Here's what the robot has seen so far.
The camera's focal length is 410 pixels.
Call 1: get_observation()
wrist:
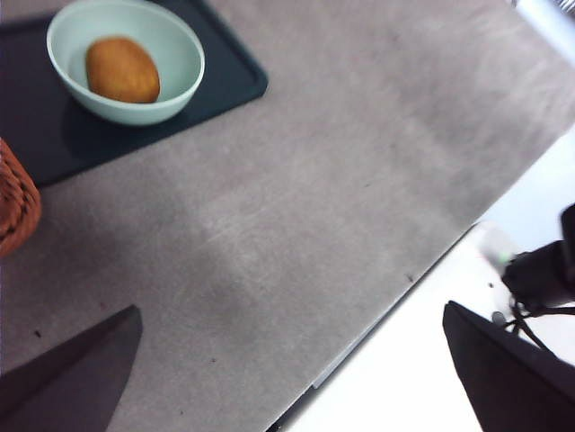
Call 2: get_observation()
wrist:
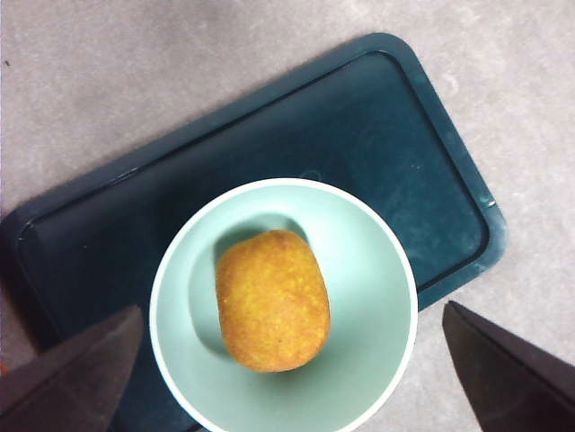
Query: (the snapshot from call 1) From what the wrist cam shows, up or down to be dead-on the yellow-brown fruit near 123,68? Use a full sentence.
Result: Aiming the end effector at the yellow-brown fruit near 123,68 requires, in the camera image, a move up.
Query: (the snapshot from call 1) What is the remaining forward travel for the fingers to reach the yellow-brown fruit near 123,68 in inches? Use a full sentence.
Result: Counting only the direction the gripper points, the yellow-brown fruit near 123,68 is ahead of the jaw tips by 10.1 inches.
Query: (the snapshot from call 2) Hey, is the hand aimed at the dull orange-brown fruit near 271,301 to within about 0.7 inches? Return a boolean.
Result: False
